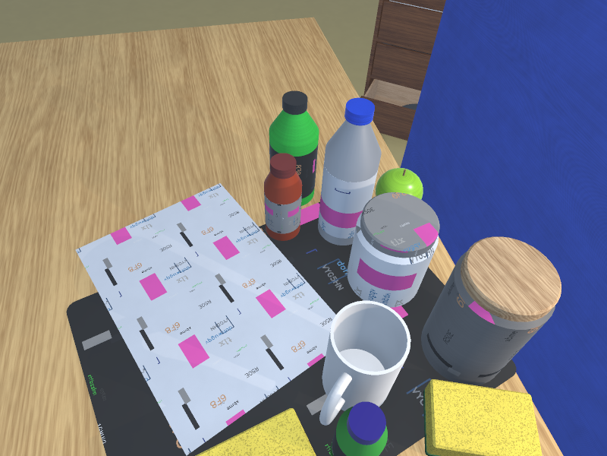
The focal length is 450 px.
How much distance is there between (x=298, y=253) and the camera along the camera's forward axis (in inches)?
22.88

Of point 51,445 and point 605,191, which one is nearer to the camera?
point 51,445

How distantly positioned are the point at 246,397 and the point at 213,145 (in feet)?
1.318

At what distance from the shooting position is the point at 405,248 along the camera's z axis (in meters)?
0.450

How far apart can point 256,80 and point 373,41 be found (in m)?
1.134

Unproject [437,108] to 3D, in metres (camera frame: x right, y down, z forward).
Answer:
(0.352, -0.314, 1.185)

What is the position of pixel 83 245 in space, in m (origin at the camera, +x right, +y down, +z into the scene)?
(-0.282, 0.023, 0.577)

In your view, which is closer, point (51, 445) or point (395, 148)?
point (51, 445)

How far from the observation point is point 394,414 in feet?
1.496

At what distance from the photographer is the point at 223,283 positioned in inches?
21.56

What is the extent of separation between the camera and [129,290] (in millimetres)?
536

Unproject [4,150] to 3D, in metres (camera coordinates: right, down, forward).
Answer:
(-0.455, -0.117, 0.685)

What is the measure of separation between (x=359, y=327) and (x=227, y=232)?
231 mm

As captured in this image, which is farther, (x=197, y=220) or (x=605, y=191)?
(x=605, y=191)

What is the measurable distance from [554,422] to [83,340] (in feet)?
3.057

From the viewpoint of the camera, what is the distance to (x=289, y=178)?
52.2 cm

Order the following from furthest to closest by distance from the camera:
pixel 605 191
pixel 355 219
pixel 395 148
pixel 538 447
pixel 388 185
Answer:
pixel 395 148, pixel 605 191, pixel 388 185, pixel 355 219, pixel 538 447

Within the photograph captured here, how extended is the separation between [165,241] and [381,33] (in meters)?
1.478

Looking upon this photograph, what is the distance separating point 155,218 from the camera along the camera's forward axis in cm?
60.9

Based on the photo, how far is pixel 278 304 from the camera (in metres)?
0.532

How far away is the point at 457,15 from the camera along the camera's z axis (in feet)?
3.387

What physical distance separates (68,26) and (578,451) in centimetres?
281.6

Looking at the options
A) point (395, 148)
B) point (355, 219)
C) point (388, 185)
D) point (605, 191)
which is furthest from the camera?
point (395, 148)
